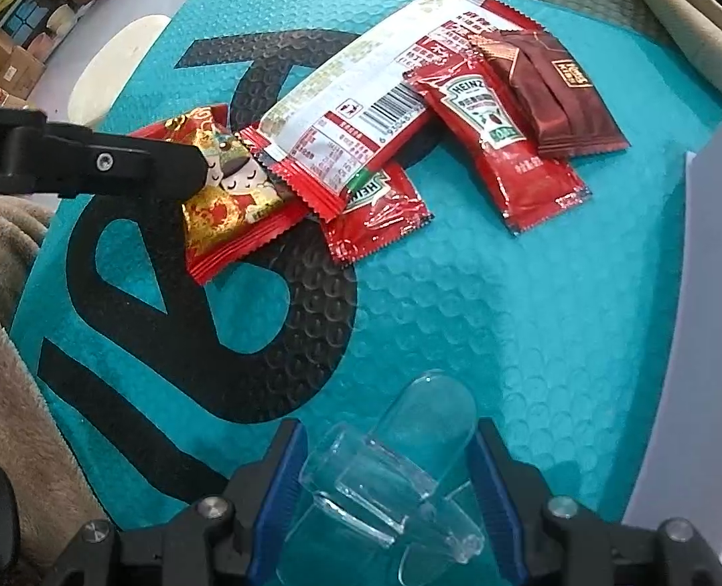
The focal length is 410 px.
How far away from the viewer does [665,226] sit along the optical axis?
12.3 centimetres

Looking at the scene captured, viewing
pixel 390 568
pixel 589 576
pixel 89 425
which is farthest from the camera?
pixel 89 425

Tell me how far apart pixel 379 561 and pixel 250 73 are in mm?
221

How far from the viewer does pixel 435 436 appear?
0.13 metres

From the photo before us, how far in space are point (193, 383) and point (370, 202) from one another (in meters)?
0.11

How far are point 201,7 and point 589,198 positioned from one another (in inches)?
10.68

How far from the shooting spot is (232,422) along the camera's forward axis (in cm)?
15.5

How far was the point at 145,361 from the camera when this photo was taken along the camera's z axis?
0.18 m

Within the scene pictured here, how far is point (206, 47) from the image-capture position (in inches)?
7.73

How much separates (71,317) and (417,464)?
21.2 centimetres

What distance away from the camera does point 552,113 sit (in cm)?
13.1

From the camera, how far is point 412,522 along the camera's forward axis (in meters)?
0.12

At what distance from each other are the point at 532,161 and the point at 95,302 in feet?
0.74

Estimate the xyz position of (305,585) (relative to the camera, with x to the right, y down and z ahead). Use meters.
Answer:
(-0.024, 0.114, 0.129)

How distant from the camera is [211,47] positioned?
0.19 metres

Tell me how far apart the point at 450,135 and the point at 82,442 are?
244 mm

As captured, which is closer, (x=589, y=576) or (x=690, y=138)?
(x=589, y=576)

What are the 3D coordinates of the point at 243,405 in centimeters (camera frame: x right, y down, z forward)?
(-4.8, 4.5, 15.5)

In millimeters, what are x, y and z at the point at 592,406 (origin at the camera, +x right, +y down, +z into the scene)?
(79, 39, 121)

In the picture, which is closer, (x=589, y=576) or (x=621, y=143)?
(x=589, y=576)

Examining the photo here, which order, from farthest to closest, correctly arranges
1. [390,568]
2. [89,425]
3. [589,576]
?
[89,425] → [390,568] → [589,576]

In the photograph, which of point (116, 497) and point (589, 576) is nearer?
point (589, 576)

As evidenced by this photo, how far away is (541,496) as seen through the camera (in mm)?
77
